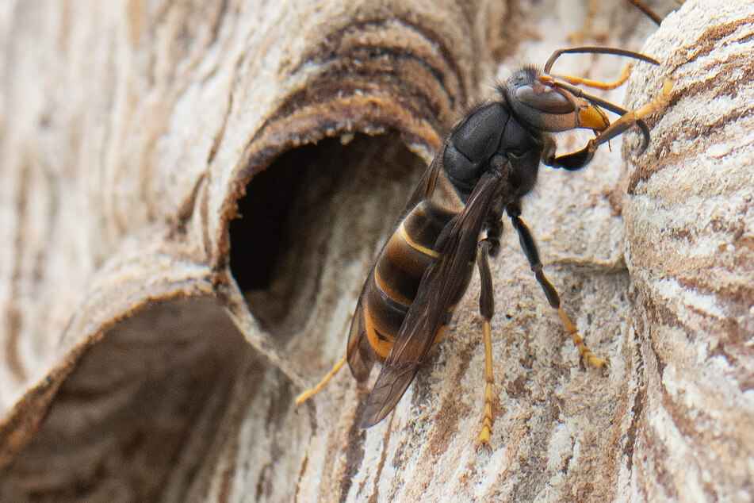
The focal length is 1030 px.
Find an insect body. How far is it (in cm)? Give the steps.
Location: (471, 216)
Endpoints: (360, 425), (591, 47)
Size in the image = √((591 - 360)² + (425 - 47)²) = 443 px
True size ≈ 2.9 cm
Distance = focal length × true size / size in the image = 1030 × 2.9 / 443 = 6.7 cm
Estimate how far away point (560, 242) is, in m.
0.070
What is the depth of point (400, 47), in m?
0.072
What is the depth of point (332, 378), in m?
0.071
